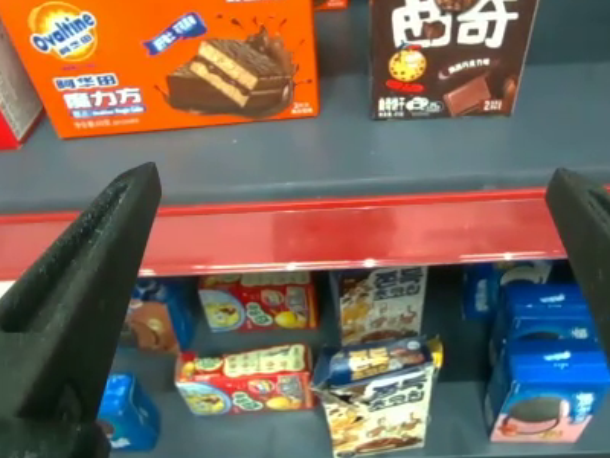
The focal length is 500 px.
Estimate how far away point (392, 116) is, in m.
0.322
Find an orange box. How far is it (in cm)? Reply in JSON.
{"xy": [156, 34], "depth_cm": 28.7}
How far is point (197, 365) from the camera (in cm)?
57.5
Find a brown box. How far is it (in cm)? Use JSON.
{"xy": [462, 14], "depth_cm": 27.6}
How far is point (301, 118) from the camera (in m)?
0.333
